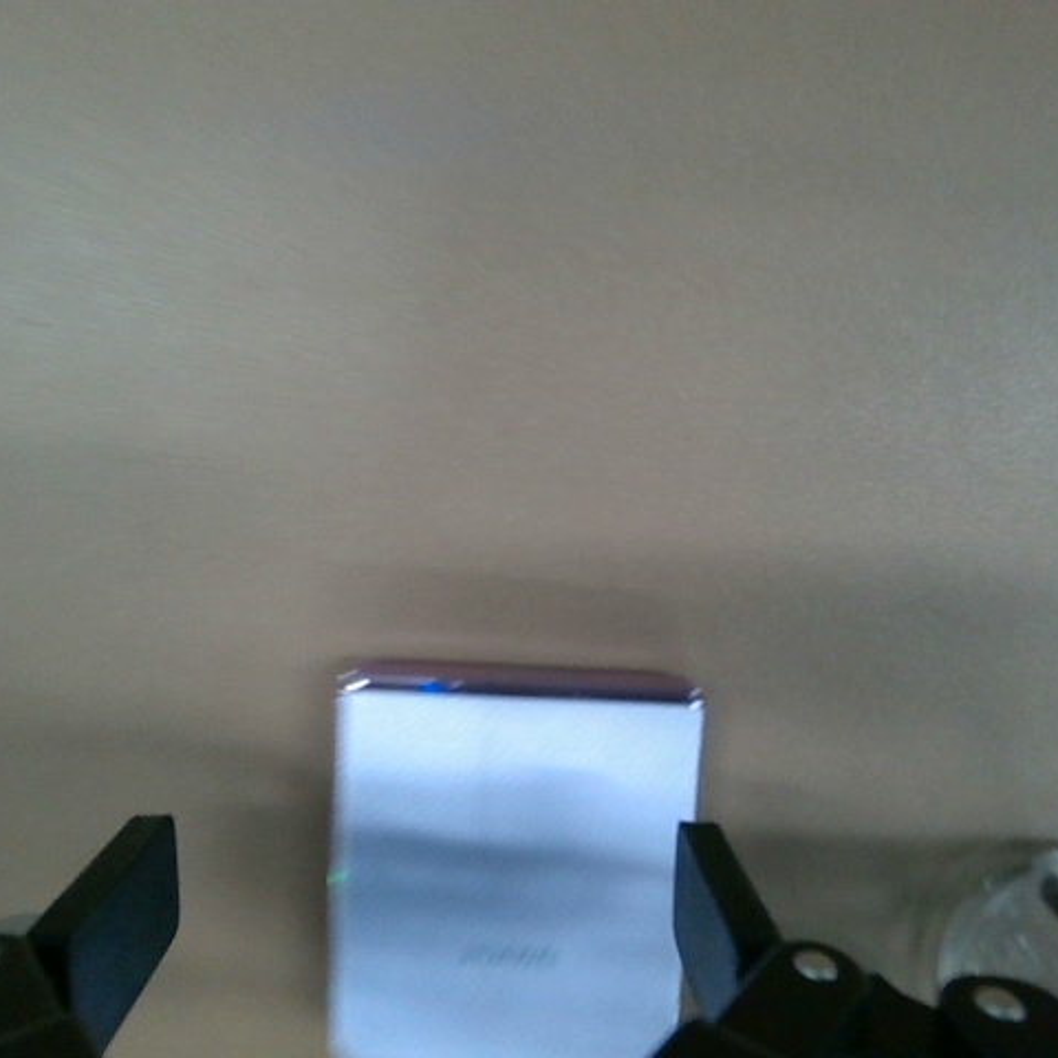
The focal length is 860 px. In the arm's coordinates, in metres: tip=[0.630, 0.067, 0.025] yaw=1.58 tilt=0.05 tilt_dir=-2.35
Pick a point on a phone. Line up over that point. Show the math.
Phone: pixel (512, 803)
Spot straight below the gripper: (440, 811)
Gap right in the image ~ 0.015 m
Gap up in the image ~ 0.001 m
Image right, in the arm's axes = (cos(yaw), sin(yaw)) = (cos(1.58), sin(1.58)) = (-0.009, 1.000)
Image up, in the arm's axes = (-sin(yaw), cos(yaw)) = (-1.000, -0.009)
Move = gap right * image right + gap up * image up = 0.015 * (-0.009, 1.000) + 0.001 * (-1.000, -0.009) = (-0.001, 0.015) m
New position = tip + move = (0.630, 0.067) + (-0.001, 0.015) = (0.629, 0.082) m
Length of the move = sqrt((-0.001)**2 + 0.015**2) = 0.015 m
Lined up to begin with (within 0.02 m)? 0.015 < 0.02, so yes
